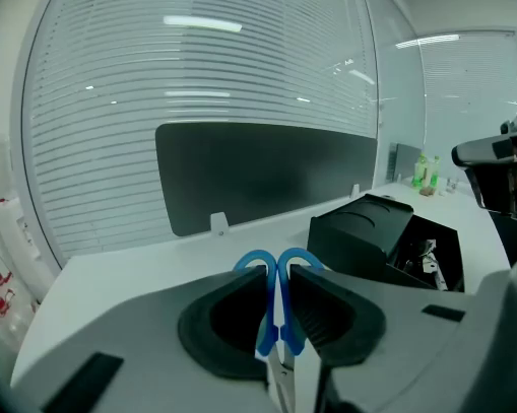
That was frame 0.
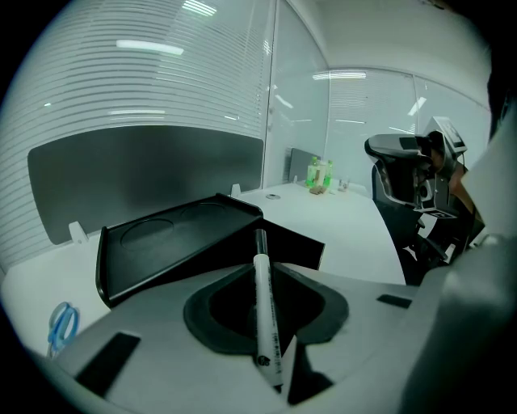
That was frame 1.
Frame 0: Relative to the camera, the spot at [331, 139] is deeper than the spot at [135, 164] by 5.7 inches.
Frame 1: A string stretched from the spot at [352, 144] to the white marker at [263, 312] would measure 73.1 inches.
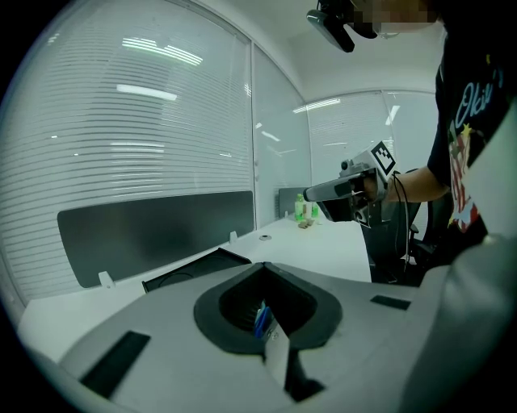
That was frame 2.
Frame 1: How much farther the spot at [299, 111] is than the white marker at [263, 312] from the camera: 26.6 inches.
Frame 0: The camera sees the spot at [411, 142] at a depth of 32.1 inches.
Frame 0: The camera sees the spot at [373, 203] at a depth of 12.9 inches.
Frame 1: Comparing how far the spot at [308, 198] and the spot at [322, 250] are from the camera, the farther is the spot at [308, 198].
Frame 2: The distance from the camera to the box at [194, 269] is 10.7 inches.
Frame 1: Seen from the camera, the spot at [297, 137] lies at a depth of 32.5 inches.
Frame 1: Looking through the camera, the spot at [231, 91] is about 14.4 inches away.
